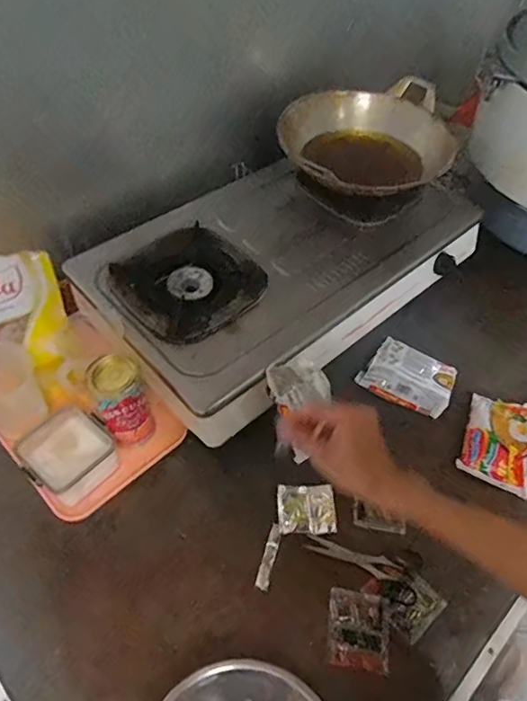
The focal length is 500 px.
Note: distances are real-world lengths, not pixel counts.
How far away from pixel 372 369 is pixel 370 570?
12.57 inches

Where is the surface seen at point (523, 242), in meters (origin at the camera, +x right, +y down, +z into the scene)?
(0.528, -0.220, 1.025)

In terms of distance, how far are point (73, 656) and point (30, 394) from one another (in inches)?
14.00

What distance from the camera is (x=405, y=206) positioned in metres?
0.951

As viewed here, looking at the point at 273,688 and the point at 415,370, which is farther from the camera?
the point at 415,370

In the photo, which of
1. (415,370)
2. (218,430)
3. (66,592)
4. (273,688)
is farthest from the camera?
(415,370)

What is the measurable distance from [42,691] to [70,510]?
206 mm

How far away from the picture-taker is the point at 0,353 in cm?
72.1

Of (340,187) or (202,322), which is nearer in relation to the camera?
(202,322)

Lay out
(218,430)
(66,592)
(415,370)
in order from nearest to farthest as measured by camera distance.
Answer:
(66,592) → (218,430) → (415,370)

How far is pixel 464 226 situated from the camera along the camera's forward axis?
992 millimetres

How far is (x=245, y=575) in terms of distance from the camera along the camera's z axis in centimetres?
64.6

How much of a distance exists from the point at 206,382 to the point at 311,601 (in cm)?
31.7

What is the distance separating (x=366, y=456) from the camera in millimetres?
501

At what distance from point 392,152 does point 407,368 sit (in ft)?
1.455

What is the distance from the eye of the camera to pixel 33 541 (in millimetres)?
664

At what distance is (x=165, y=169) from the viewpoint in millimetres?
949

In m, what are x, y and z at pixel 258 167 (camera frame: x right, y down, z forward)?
(-0.009, -0.347, 0.960)

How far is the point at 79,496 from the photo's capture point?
0.695 meters

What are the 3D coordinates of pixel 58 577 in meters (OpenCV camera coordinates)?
(-0.262, 0.290, 0.639)

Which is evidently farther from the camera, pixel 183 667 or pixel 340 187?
pixel 340 187

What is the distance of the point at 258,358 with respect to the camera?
0.745 meters

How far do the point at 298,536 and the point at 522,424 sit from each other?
1.294 feet
